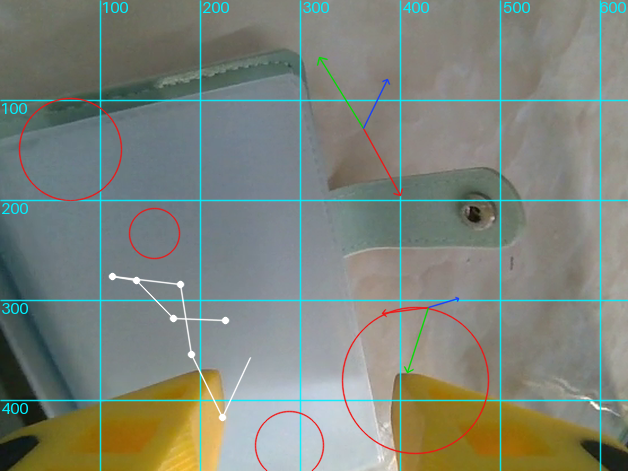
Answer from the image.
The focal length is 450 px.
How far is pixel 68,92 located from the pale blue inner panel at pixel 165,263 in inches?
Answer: 1.6
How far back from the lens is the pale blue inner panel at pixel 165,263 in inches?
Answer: 3.6
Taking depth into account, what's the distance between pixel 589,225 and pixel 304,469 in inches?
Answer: 8.2
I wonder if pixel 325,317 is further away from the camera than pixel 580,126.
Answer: No.
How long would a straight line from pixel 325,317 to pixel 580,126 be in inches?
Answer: 7.3
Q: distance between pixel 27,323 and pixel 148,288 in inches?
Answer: 0.9
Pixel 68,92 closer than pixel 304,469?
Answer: Yes.
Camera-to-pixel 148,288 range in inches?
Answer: 3.6
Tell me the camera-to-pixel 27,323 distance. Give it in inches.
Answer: 3.2
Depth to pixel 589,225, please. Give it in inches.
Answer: 9.6
